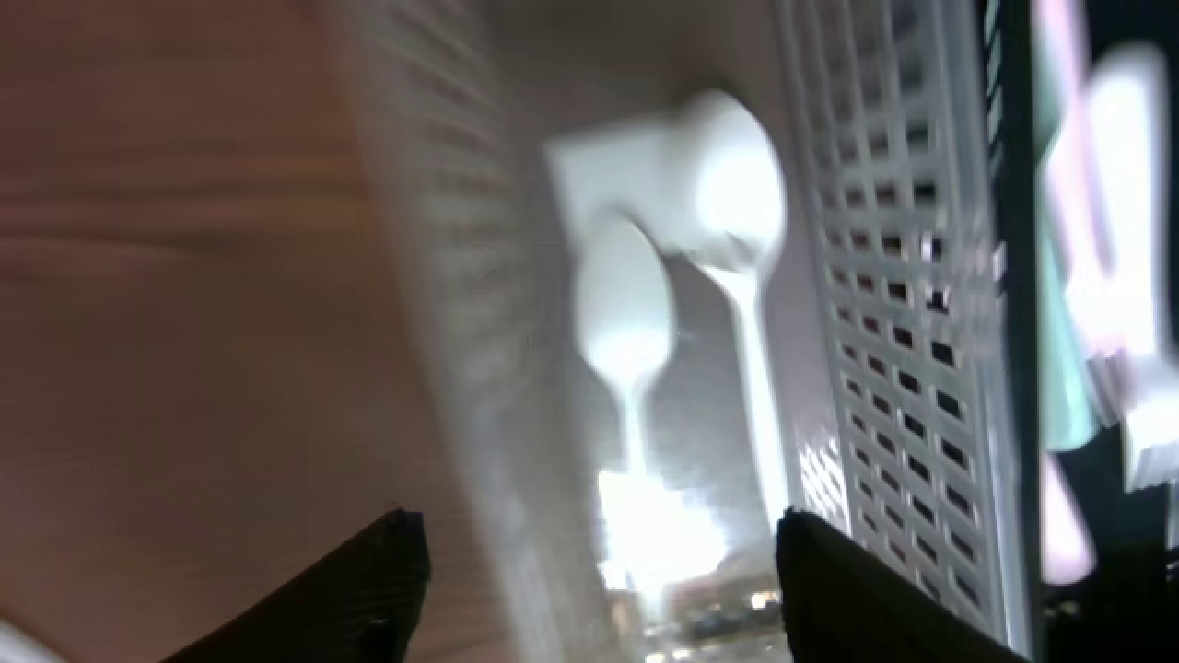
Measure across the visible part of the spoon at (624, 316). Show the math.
Physical size ≈ 9.1 cm
Edge pixels: (624, 216), (624, 444)
Apparent size = 444 − 216 = 228 px
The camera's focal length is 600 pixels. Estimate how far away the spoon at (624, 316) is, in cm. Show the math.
Distance from the camera = focal length × physical size ÷ apparent size = 600 × 9.1 ÷ 228 = 23.9 cm
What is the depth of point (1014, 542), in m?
0.152
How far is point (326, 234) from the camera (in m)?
0.232
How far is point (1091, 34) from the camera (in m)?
0.202
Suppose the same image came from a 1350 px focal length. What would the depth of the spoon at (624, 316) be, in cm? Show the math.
Distance from the camera = focal length × physical size ÷ apparent size = 1350 × 9.1 ÷ 228 = 53.9 cm
